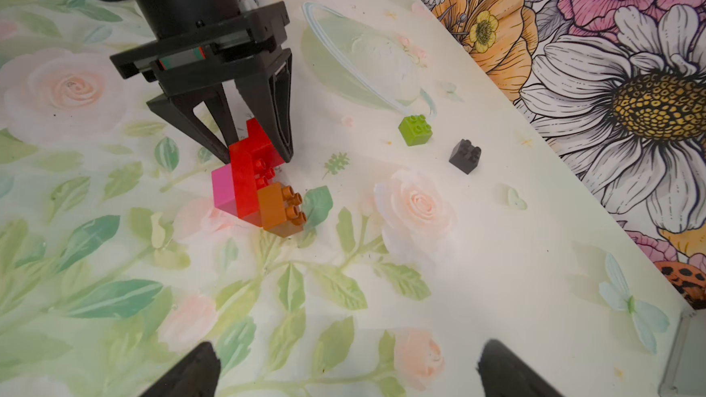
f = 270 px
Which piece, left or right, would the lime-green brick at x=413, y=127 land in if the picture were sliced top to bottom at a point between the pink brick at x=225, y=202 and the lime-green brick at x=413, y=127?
right

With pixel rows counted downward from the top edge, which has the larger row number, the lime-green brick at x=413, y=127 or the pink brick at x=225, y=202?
the pink brick

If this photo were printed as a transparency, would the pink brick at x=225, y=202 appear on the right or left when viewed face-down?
right

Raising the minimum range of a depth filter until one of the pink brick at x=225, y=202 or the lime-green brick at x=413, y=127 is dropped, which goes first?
the pink brick

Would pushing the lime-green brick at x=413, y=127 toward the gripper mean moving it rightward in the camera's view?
no

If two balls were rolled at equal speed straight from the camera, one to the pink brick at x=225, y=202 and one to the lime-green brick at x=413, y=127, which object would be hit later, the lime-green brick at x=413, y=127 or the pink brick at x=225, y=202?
the lime-green brick

